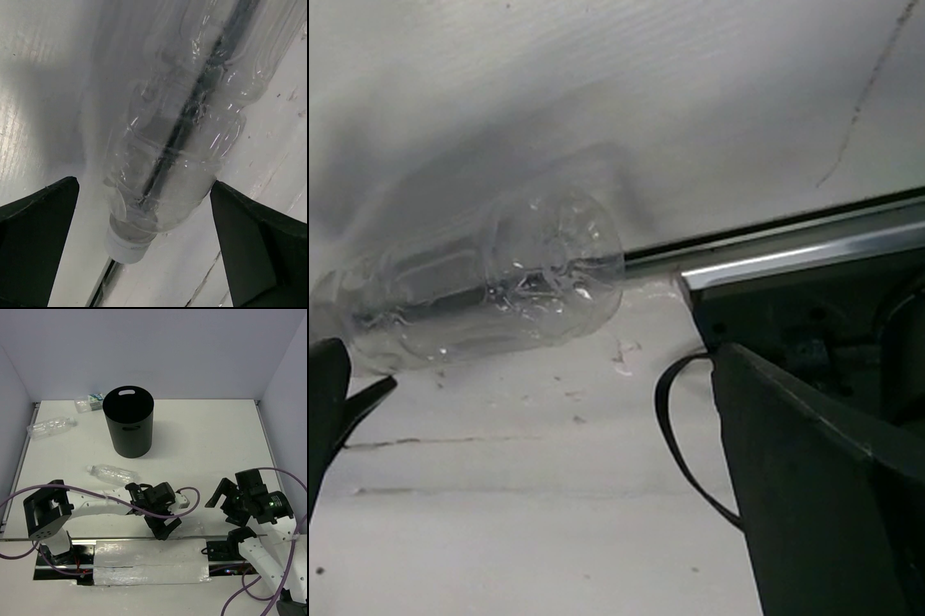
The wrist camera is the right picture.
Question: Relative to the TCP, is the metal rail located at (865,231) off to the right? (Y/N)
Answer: Y

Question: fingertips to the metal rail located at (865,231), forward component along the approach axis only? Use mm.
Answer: 78 millimetres

